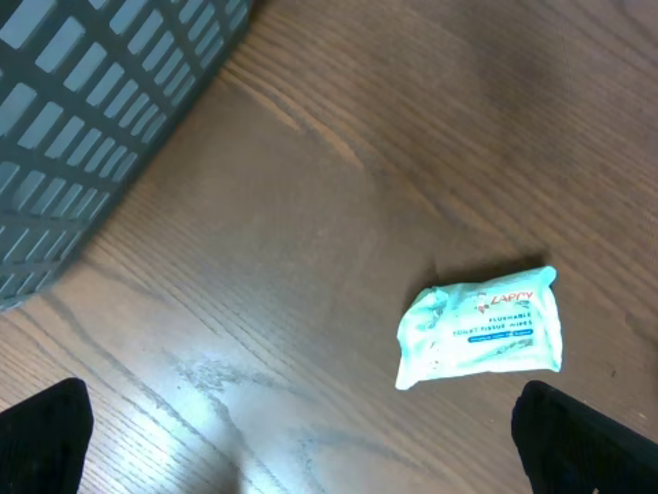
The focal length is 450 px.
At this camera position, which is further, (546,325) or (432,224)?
(432,224)

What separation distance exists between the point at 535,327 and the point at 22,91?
0.350 meters

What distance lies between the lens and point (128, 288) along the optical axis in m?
0.366

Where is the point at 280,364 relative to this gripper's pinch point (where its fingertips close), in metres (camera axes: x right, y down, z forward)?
(-0.033, 0.063, 0.271)

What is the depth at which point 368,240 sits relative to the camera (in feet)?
1.221

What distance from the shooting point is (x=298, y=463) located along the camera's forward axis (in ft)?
1.188

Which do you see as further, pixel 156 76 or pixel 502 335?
pixel 502 335

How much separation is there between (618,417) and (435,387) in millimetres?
147

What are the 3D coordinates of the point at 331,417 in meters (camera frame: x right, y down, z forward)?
(0.001, 0.140, 0.364)

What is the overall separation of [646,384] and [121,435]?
1.412 feet

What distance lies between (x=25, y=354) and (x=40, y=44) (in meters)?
0.293

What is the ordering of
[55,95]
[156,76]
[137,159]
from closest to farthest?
[55,95] < [156,76] < [137,159]

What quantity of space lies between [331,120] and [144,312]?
22.6 cm

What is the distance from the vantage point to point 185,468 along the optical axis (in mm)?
360

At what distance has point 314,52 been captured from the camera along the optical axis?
1.246 feet

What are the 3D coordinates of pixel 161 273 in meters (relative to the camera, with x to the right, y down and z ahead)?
(-0.142, 0.023, 0.367)

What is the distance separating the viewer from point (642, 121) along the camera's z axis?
0.382 metres

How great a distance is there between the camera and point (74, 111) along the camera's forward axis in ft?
0.727

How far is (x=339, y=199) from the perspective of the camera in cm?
37.3

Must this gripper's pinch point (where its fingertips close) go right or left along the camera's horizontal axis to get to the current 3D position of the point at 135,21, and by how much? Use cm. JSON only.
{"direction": "left", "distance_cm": 9.0}

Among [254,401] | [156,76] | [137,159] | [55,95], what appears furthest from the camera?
[254,401]

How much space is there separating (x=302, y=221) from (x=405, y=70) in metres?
0.154

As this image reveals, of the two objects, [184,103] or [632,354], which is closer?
[184,103]

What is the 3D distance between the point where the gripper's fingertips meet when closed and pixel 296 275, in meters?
0.275

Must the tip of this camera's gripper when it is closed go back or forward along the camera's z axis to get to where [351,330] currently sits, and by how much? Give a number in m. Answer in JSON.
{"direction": "forward", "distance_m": 0.273}

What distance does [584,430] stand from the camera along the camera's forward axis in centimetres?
7.7

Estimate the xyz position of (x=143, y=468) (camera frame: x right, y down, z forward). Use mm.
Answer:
(-155, 185, 359)
